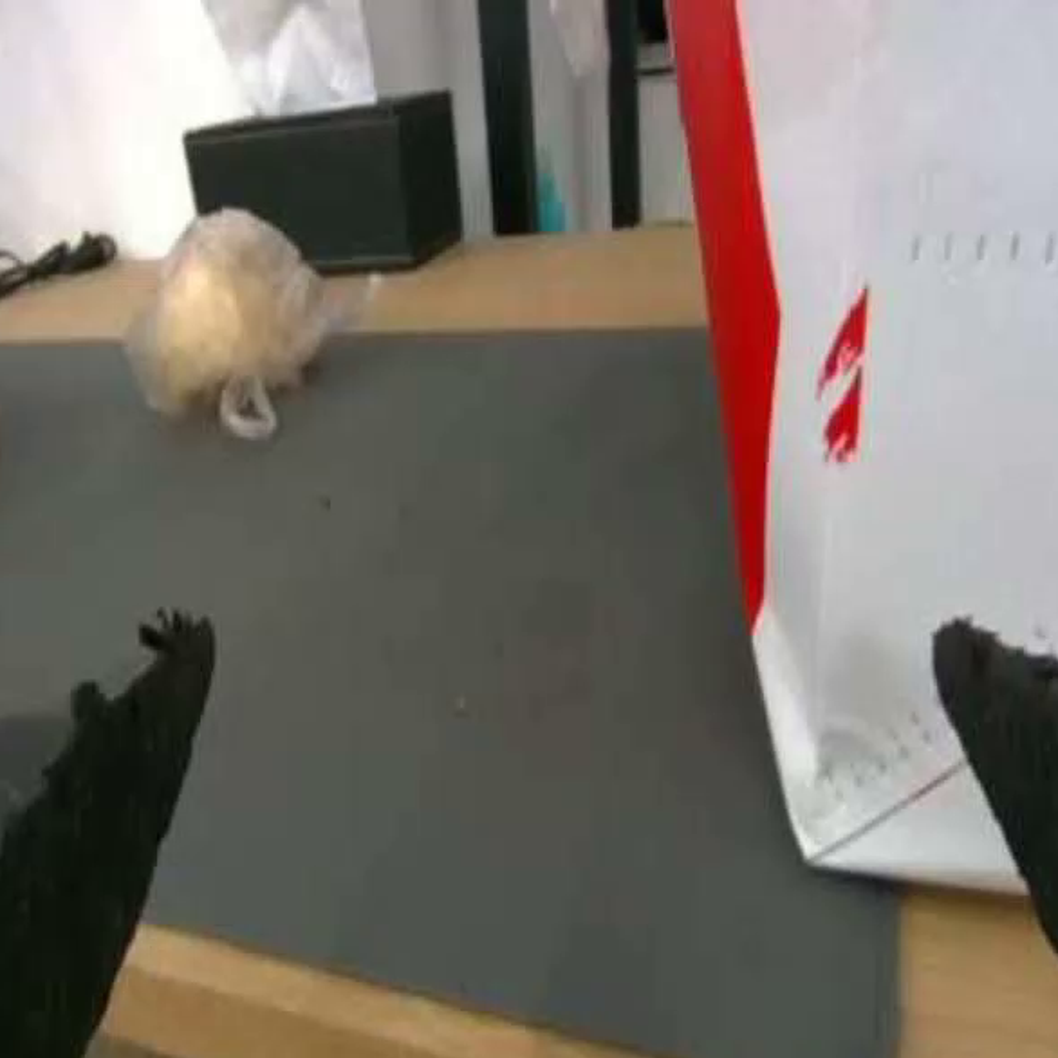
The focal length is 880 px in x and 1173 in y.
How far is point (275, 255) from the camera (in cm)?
49.3
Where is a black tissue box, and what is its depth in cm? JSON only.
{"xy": [356, 183], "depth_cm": 71.4}
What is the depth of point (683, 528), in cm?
33.9
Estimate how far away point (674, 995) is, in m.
0.187
